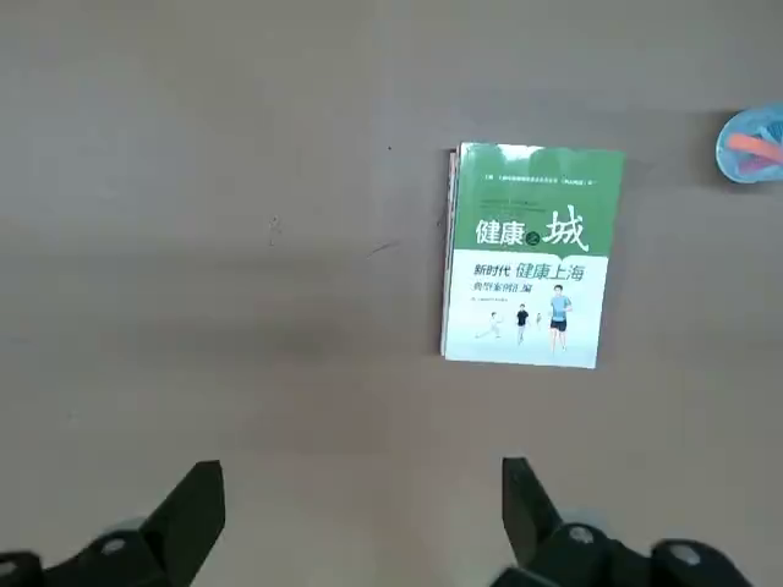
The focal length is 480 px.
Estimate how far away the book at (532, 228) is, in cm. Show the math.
Physical size ≈ 23.9 cm
Edges: (524, 364), (537, 147)
Size in pixels = √((537 − 524)² + (364 − 147)²) = 217 px
Depth = focal length × physical size / size in pixels = 480 × 23.9 / 217 = 52.9 cm
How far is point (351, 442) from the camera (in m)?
0.602
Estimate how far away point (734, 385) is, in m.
0.591
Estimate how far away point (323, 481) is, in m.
0.612
